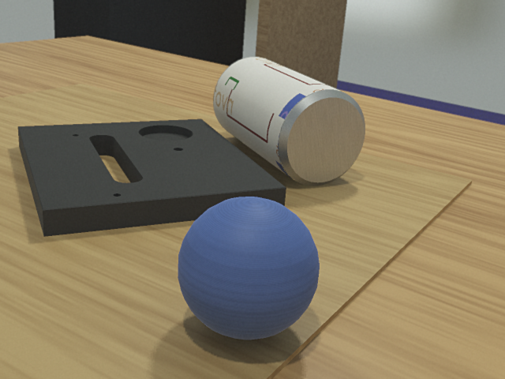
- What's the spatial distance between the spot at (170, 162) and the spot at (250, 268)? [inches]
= 7.5
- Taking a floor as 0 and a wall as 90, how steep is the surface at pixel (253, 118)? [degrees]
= 82
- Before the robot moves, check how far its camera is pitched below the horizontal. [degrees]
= 21
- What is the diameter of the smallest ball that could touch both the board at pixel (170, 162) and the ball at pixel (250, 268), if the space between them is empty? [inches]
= 3.1
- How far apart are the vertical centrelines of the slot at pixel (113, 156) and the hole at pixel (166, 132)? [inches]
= 2.6
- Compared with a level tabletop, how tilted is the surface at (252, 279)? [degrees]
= 72
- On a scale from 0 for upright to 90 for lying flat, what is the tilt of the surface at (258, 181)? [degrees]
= 90
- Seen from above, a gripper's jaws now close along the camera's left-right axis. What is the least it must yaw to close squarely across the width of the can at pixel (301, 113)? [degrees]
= 27
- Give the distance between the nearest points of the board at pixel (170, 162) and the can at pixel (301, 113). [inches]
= 0.4
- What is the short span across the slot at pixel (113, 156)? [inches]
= 0.7
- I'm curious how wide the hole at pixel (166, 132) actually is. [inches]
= 1.6
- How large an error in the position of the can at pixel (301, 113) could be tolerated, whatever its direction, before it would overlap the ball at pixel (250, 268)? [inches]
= 5.2
